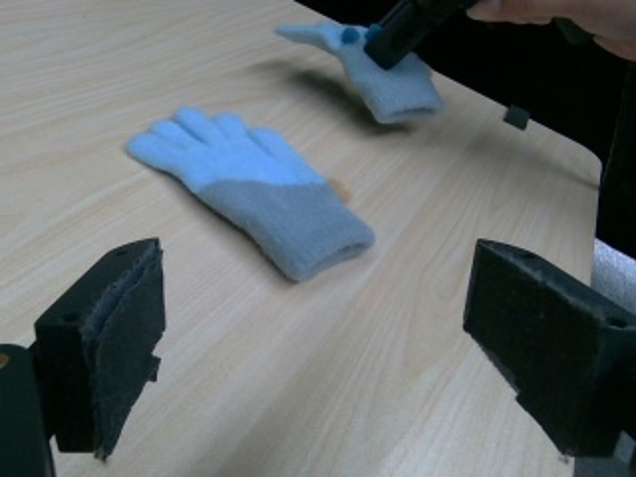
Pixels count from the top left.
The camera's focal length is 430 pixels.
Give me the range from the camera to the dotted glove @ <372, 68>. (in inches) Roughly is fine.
12 inches
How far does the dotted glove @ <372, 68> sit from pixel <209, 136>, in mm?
129 millimeters
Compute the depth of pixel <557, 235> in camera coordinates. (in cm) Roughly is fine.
29 centimeters
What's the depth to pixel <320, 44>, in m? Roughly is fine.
0.30 meters
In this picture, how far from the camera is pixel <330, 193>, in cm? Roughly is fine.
23 centimeters
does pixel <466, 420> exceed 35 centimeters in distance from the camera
no
